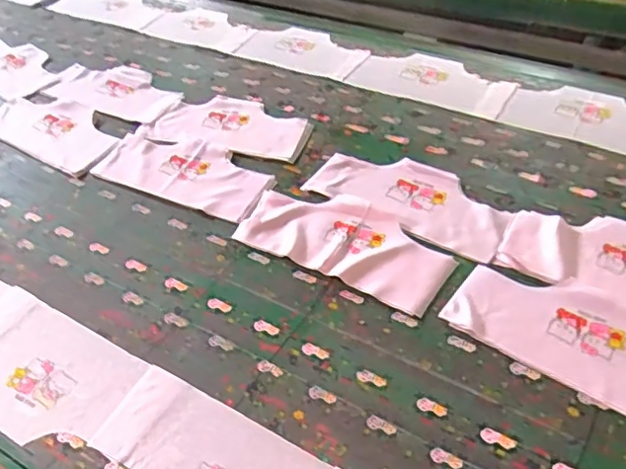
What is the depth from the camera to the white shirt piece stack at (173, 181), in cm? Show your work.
Edge pixels: (115, 147), (260, 196)
True span across the view ≈ 26.5 cm
Apparent span = sqrt((260 - 115)^2 + (196 - 147)^2) = 153 px
Focal length ≈ 570 px
Distance = focal length * true span / apparent span = 570 * 26.5 / 153 = 98.7 cm
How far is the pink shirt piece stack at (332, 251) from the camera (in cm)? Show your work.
Edge pixels: (258, 202), (445, 282)
True span across the view ≈ 30.1 cm
Apparent span = sqrt((445 - 258)^2 + (282 - 202)^2) = 203 px
Distance = focal length * true span / apparent span = 570 * 30.1 / 203 = 84.5 cm
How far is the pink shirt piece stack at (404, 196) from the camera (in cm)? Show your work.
Edge pixels: (325, 163), (502, 237)
True span across the view ≈ 30.3 cm
Apparent span = sqrt((502 - 325)^2 + (237 - 163)^2) = 192 px
Distance = focal length * true span / apparent span = 570 * 30.3 / 192 = 90.0 cm
